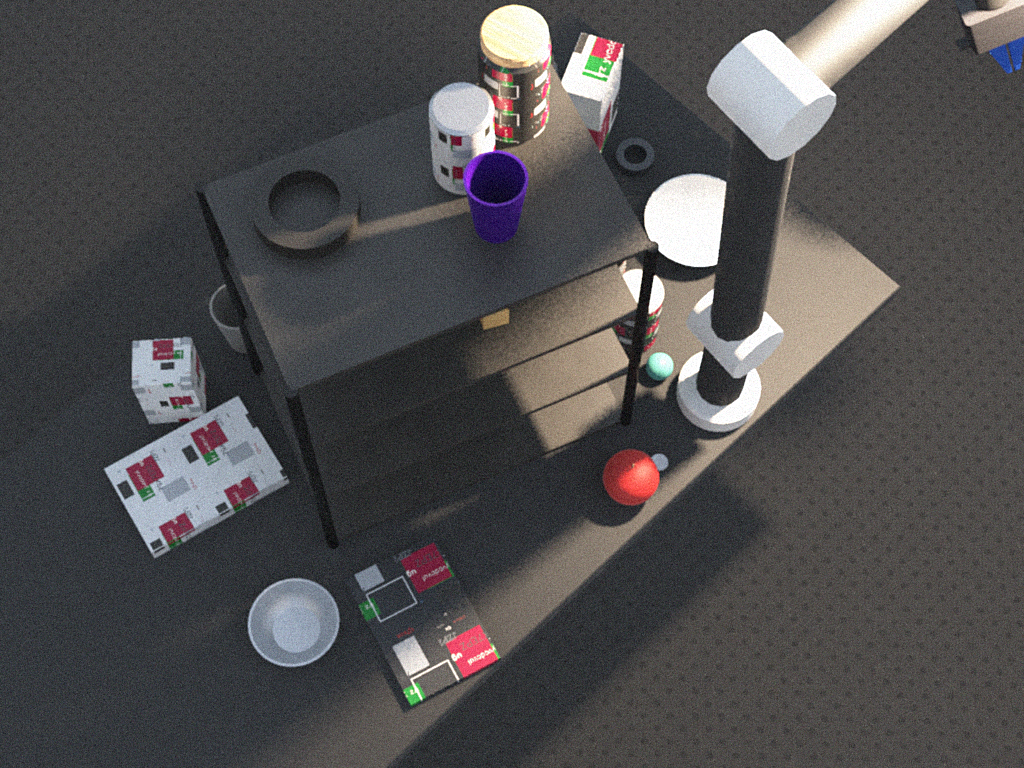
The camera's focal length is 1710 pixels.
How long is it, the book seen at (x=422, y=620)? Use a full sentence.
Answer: In real life, the book seen at (x=422, y=620) is about 0.18 metres long.
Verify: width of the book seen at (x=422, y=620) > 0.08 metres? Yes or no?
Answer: Yes
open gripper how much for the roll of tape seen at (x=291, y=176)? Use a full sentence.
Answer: The breadth of the roll of tape seen at (x=291, y=176) is about 0.11 metres.
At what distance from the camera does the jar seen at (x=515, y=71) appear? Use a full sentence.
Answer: In camera coordinates, the jar seen at (x=515, y=71) has a depth of 1.73 metres.
